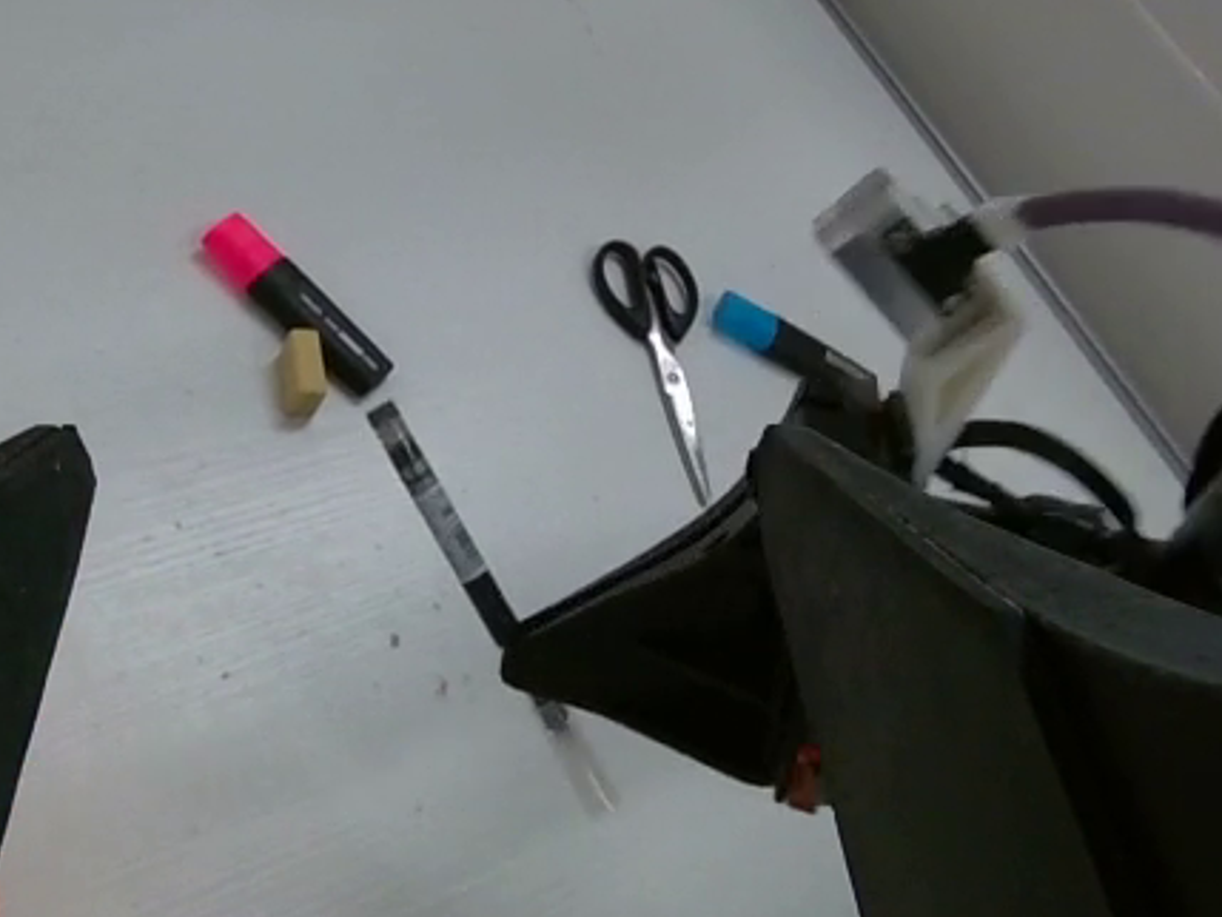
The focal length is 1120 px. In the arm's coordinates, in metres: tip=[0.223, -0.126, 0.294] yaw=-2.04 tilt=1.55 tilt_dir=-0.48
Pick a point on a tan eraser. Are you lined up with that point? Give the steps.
Tan eraser: pixel (300, 360)
Spot straight below the gripper: (112, 877)
Error right in the picture ≈ 0.040 m
Error up in the picture ≈ 0.204 m
Picture right, in the arm's axes = (cos(yaw), sin(yaw)) = (cos(-2.04), sin(-2.04)) = (-0.452, -0.892)
Picture up, in the arm's axes = (-sin(yaw), cos(yaw)) = (0.892, -0.452)
Move = error right × picture right + error up × picture up = 0.040 × (-0.452, -0.892) + 0.204 × (0.892, -0.452) = (0.164, -0.128) m
New position = tip + move = (0.223, -0.126) + (0.164, -0.128) = (0.387, -0.254) m
Distance to move = √(0.164² + (-0.128)²) = 0.208 m
Lined up (within 0.02 m)? 0.208 ≥ 0.02, so no
